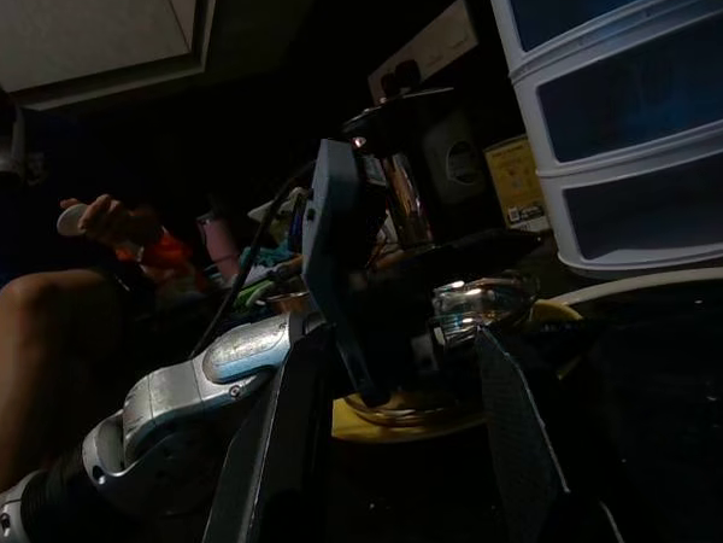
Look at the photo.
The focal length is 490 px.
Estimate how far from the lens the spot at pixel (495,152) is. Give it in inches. The photo places the spot at pixel (495,152) at a depth of 28.2 in.
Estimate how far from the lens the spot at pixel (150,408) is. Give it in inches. The photo places the spot at pixel (150,408) at a depth of 9.5 in.
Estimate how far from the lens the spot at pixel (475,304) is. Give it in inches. The photo places the spot at pixel (475,304) at a depth of 10.7 in.
